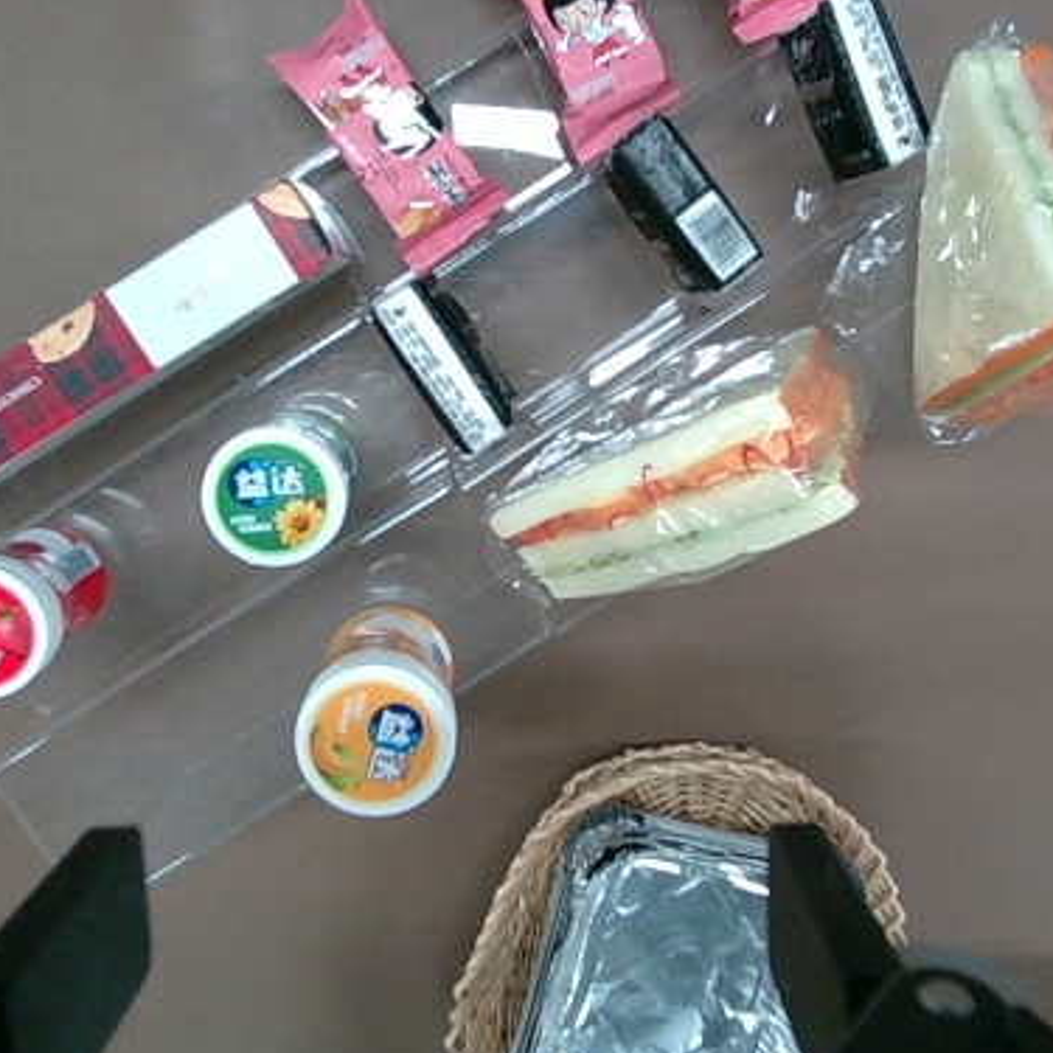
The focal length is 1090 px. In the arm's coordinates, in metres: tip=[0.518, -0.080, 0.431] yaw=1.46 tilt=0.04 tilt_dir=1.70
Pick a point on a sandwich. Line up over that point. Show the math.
Sandwich: pixel (1043, 293)
Where the gripper would land: (488, 514)
Error right in the image ≈ 0.182 m
Error up in the image ≈ 0.082 m
Image right, in the arm's axes = (cos(yaw), sin(yaw)) = (cos(1.46), sin(1.46)) = (0.111, 0.994)
Image up, in the arm's axes = (-sin(yaw), cos(yaw)) = (-0.994, 0.111)
Move = error right × image right + error up × image up = 0.182 × (0.111, 0.994) + 0.082 × (-0.994, 0.111) = (-0.061, 0.190) m
Target = tip + move = (0.518, -0.080) + (-0.061, 0.190) = (0.457, 0.110) m
Distance to move = √((-0.061)² + 0.190²) = 0.200 m
Lined up before moving (within 0.02 m)? 0.200 ≥ 0.02, so no
